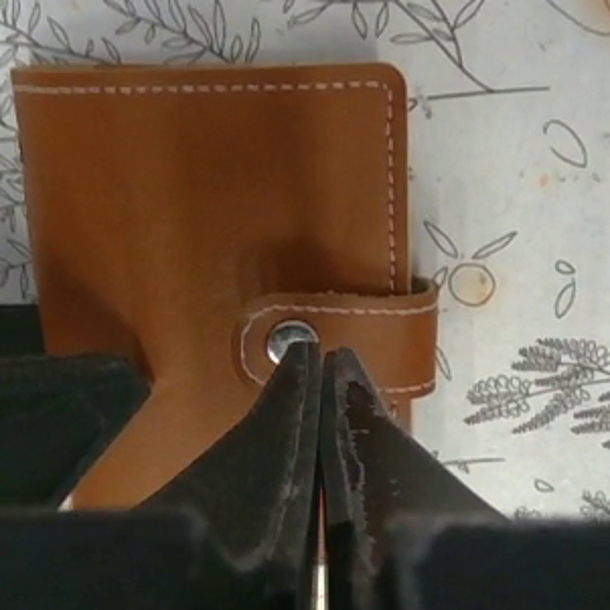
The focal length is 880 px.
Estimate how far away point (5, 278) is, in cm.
19.9
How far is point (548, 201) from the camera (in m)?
0.17
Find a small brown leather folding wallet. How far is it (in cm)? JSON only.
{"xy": [215, 173], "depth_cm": 16.4}
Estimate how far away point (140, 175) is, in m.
0.17
